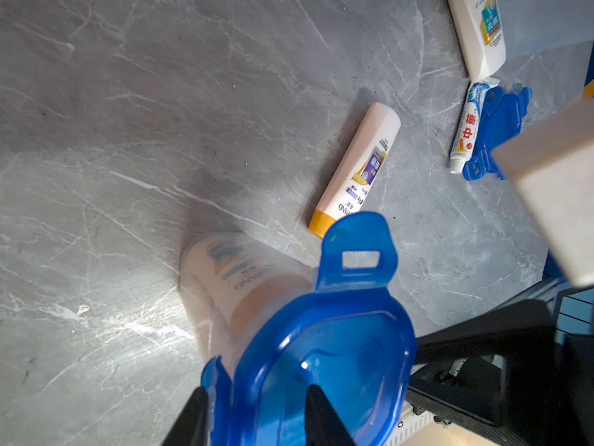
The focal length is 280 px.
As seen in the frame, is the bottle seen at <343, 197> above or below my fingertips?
above
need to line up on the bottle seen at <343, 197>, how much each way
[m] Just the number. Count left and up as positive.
[-0.073, 0.013]
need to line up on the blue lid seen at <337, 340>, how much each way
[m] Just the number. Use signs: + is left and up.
[-0.028, 0.015]
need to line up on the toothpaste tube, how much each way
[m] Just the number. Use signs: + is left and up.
[-0.227, 0.034]
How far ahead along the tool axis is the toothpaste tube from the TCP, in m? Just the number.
0.256
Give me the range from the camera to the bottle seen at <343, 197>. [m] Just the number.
0.239
